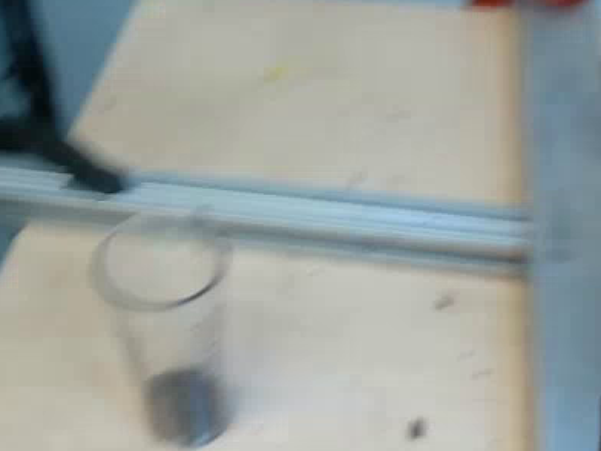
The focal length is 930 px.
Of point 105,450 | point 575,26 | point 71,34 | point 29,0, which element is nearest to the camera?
point 105,450

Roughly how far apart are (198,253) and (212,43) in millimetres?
315

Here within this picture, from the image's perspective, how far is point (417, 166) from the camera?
574 mm

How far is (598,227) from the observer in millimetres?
466

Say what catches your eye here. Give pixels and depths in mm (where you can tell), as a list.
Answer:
- wooden table [347, 393]: 452 mm
- aluminium rail [210, 200]: 514 mm
- clear measuring glass [161, 332]

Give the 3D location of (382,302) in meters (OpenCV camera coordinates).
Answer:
(0.043, 0.041, 0.494)

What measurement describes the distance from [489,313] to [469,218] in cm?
5.2

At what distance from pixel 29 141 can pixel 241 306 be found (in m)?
0.153

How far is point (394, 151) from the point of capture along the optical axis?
583 mm

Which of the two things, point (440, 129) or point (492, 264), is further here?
point (440, 129)

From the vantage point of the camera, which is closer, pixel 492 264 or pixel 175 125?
pixel 492 264

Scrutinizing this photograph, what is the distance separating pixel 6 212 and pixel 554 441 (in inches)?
12.70

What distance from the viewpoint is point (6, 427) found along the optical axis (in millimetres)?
435

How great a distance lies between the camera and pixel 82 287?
49.9 centimetres

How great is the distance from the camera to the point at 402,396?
451mm

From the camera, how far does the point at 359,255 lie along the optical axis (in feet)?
1.675

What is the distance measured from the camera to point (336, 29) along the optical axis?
681 millimetres

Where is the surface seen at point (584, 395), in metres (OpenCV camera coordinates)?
(0.118, 0.071, 0.394)
